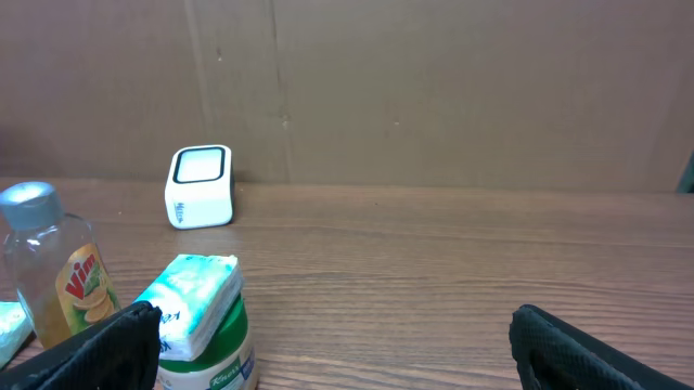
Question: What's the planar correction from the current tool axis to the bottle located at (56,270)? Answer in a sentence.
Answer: It's 0.209 m to the left and 0.084 m down in the gripper's frame.

